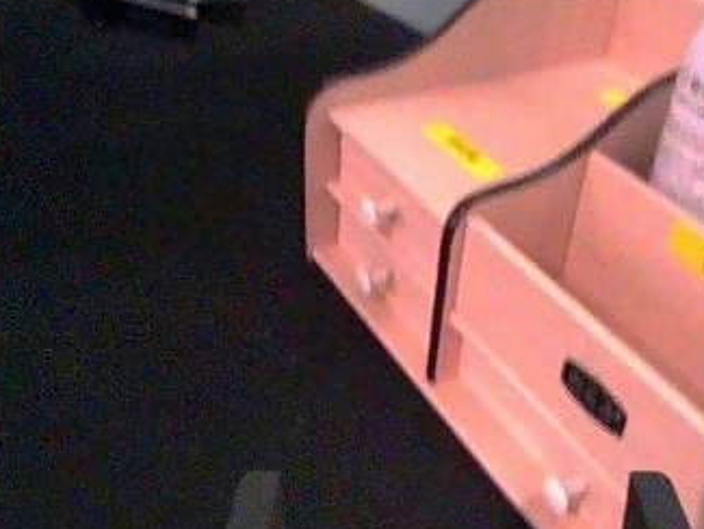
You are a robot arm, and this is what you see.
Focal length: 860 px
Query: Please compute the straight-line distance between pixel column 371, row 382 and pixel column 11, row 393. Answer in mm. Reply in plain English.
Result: That's roughly 149 millimetres.
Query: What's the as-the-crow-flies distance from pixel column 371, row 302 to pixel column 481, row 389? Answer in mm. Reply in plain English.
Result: It's about 76 millimetres.
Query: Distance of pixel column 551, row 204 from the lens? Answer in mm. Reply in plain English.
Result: Pixel column 551, row 204 sits about 333 millimetres away.
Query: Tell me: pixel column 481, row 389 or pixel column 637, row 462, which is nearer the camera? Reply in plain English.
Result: Pixel column 637, row 462 is closer to the camera.
